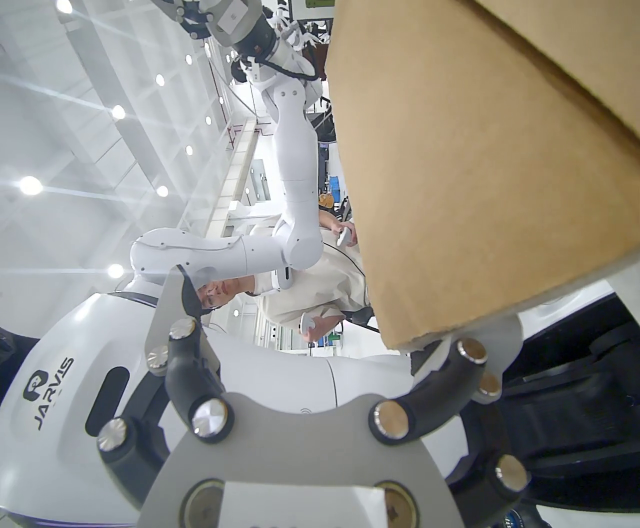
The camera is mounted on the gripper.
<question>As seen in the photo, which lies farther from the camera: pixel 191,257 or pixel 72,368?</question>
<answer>pixel 191,257</answer>
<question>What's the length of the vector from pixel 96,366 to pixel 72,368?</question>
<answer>about 0.024 meters</answer>
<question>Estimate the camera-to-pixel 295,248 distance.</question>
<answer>about 0.543 meters</answer>
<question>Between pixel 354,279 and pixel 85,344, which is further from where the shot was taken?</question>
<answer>pixel 354,279</answer>
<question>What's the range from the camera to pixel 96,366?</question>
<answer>about 0.256 meters</answer>
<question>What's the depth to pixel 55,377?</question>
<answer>about 0.242 meters</answer>
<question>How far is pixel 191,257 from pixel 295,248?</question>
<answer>about 0.211 meters</answer>
